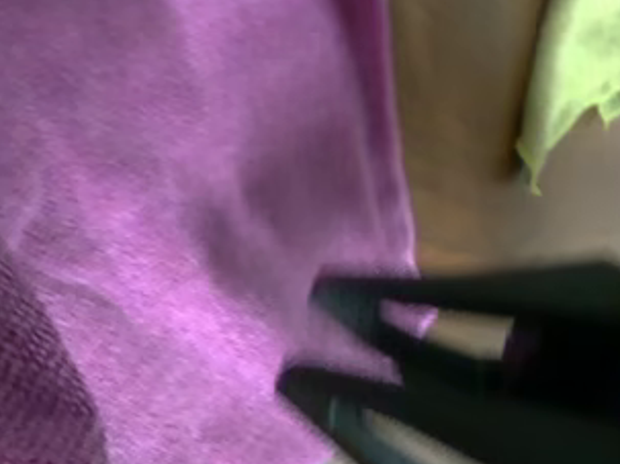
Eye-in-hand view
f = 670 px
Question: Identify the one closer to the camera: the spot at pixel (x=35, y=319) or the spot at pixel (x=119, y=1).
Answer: spot at pixel (x=35, y=319)

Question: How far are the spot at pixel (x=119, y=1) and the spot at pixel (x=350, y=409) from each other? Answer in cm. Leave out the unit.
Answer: 11.3

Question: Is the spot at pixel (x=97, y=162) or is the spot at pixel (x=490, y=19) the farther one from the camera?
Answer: spot at pixel (x=490, y=19)

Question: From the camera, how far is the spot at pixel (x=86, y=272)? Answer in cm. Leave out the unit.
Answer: 16.4

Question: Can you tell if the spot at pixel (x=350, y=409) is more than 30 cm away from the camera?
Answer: nope

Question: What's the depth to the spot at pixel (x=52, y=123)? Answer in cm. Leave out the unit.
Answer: 15.3

